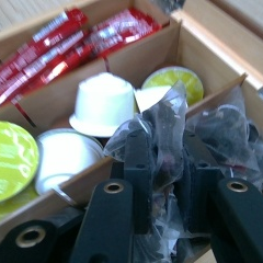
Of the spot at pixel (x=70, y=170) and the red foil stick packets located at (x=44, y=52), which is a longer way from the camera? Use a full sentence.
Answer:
Measured from the camera, the farther of the spot at pixel (x=70, y=170) and the red foil stick packets located at (x=44, y=52) is the red foil stick packets located at (x=44, y=52).
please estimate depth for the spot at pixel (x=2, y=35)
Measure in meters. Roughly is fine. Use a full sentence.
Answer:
Along the camera's viewing axis, the spot at pixel (x=2, y=35) is 0.19 metres out.
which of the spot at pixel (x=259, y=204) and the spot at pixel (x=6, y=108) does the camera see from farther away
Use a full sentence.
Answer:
Ranking the spot at pixel (x=259, y=204) and the spot at pixel (x=6, y=108) by depth, the farther comes out as the spot at pixel (x=6, y=108).
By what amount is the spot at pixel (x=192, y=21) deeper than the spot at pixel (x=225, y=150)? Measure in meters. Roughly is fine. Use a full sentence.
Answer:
Seen from the camera, the spot at pixel (x=192, y=21) lies further off than the spot at pixel (x=225, y=150) by about 0.04 metres.
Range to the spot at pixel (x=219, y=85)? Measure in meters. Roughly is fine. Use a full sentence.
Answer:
The range from the camera to the spot at pixel (x=219, y=85) is 0.18 metres.
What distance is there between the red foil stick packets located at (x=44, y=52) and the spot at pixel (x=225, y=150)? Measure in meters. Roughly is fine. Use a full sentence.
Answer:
The red foil stick packets located at (x=44, y=52) and the spot at pixel (x=225, y=150) are 0.15 metres apart.
